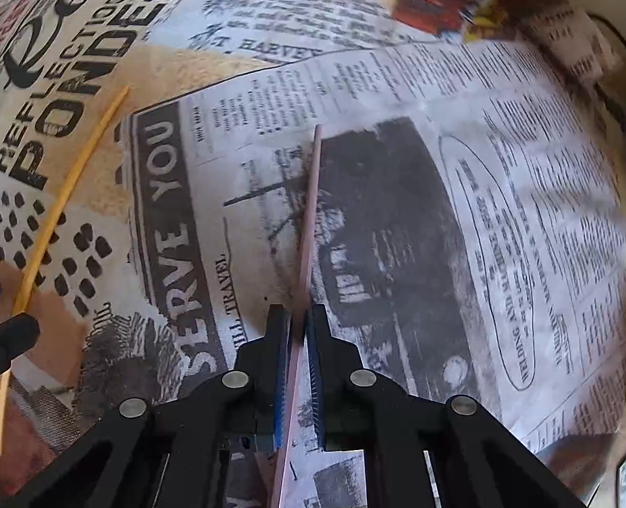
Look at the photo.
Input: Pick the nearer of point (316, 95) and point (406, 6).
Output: point (316, 95)
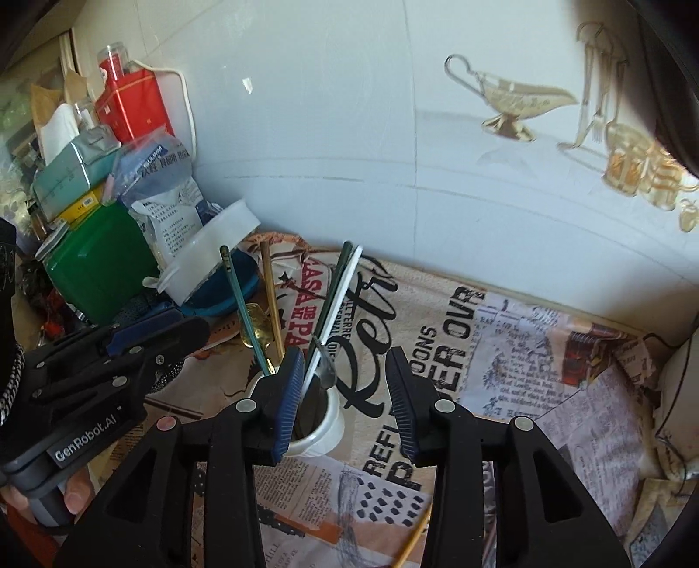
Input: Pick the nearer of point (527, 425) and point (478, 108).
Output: point (527, 425)
